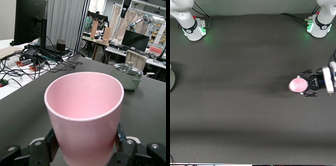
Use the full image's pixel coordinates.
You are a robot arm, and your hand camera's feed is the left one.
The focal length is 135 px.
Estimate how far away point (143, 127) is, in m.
0.68
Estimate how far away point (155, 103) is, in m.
0.95
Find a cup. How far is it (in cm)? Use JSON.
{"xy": [84, 110], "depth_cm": 16.6}
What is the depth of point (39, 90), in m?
0.73
